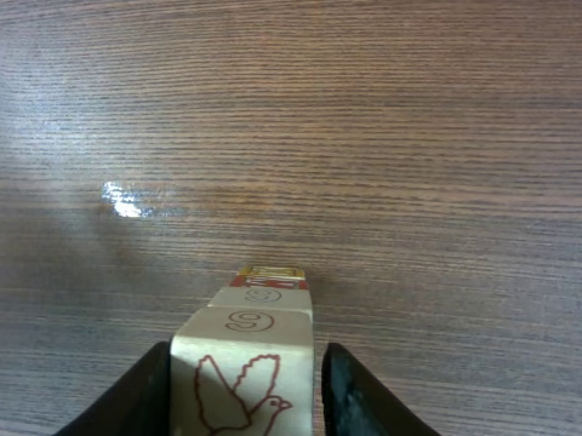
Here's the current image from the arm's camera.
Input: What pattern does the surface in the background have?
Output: It has a brown wood-grain pattern with fine lines running from side to side.
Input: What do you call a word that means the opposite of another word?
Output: An antonym
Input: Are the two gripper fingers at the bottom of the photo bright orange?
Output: No, the gripper fingers are black.
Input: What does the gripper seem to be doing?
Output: It seems to be picking up or placing a pale block as part of a stacking task.
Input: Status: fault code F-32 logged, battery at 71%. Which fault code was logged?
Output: F-32
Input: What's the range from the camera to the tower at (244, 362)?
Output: It's about 0.080 metres away.
